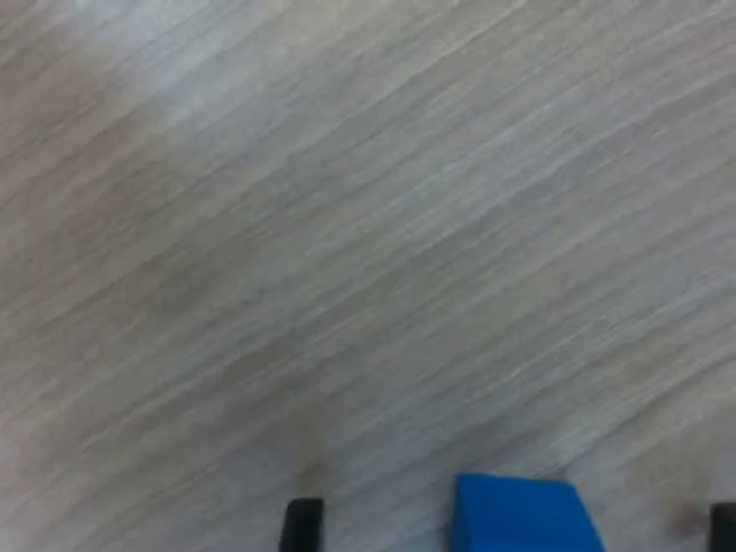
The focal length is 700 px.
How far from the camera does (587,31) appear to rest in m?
0.132

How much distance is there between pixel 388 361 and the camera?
5.86 inches

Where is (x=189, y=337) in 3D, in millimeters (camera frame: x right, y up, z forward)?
(-37, -12, 148)

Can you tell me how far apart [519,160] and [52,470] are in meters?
0.120

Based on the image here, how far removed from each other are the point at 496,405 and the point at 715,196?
6.1 cm

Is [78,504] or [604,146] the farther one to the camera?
[78,504]

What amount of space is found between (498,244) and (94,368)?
3.48 inches

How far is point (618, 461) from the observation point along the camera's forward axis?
154 mm

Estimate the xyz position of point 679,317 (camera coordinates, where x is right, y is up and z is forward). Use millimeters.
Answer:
(64, -8, 146)

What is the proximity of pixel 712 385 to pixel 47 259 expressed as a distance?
0.140 meters

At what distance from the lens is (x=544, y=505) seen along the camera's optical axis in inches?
5.71

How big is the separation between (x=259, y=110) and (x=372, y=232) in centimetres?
3.2

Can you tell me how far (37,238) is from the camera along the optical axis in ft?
0.469

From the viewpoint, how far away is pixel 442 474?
0.155 m

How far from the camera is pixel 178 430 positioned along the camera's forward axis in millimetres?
153

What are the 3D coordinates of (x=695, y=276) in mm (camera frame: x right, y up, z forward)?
(66, 0, 143)

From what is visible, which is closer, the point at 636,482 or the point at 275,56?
the point at 275,56

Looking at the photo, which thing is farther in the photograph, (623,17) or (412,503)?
(412,503)

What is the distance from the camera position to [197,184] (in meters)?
0.140

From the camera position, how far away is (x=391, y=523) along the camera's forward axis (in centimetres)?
15.8
